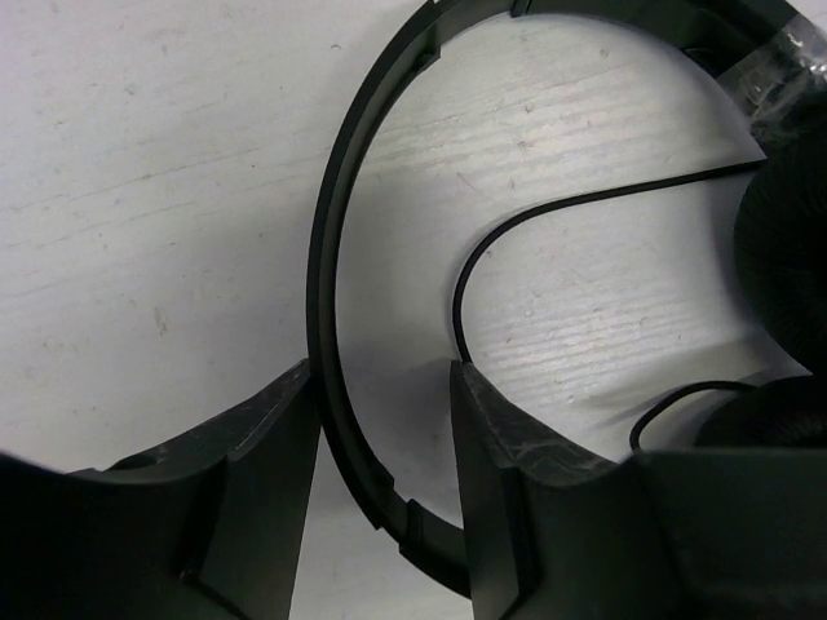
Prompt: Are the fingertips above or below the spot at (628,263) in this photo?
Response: Below.

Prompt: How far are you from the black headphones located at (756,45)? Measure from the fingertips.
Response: 12.8 centimetres.

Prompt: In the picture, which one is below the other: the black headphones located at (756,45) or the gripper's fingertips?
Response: The gripper's fingertips.

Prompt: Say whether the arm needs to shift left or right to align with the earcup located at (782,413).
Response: Right.

